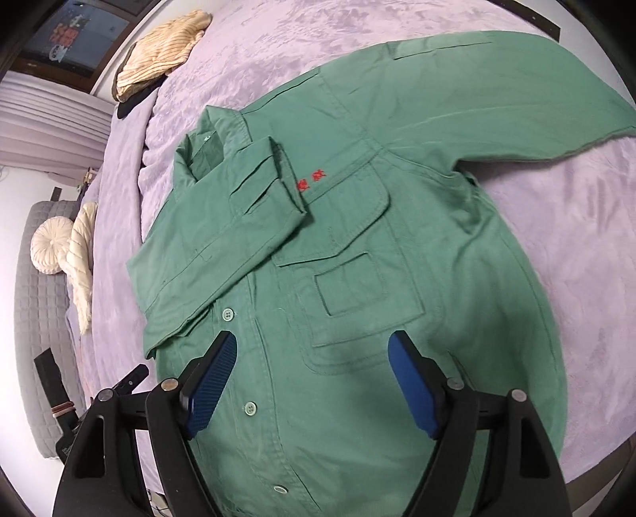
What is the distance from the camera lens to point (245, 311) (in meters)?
0.262

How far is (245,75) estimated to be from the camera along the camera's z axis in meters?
0.303

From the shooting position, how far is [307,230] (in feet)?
0.770

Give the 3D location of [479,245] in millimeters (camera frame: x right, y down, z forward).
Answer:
(126, -19, 153)

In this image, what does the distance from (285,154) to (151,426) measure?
0.882 feet

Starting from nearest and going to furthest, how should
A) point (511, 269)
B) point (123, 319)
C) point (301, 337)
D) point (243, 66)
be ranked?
point (511, 269), point (301, 337), point (243, 66), point (123, 319)

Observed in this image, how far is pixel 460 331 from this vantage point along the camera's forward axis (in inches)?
6.06

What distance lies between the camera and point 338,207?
8.65 inches

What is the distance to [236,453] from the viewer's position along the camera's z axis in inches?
8.88

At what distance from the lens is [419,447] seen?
138 mm

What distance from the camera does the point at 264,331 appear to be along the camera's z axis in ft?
0.809

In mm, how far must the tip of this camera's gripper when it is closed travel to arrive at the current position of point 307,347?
95

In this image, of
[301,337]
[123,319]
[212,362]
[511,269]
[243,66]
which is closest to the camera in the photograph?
[212,362]

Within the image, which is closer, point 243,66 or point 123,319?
point 243,66

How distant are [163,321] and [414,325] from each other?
36.2 cm

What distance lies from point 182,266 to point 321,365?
253 millimetres

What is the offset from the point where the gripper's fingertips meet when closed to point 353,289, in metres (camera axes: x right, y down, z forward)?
(0.034, -0.021, 0.078)

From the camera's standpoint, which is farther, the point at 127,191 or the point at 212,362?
the point at 127,191

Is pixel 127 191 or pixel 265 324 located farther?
pixel 127 191

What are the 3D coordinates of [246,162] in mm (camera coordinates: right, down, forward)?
(-81, -131, 269)

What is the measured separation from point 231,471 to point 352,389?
0.752 feet

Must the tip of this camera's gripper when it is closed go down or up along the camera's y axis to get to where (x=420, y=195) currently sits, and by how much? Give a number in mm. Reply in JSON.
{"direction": "up", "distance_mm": 98}

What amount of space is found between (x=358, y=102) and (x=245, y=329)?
0.909ft

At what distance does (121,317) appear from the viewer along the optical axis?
42.2 cm

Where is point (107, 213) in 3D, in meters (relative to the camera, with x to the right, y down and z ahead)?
(-0.636, -0.176, 0.539)

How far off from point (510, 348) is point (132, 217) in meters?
0.677

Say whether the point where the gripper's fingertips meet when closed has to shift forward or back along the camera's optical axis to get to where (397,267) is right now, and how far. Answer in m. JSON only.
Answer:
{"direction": "forward", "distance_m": 0.062}
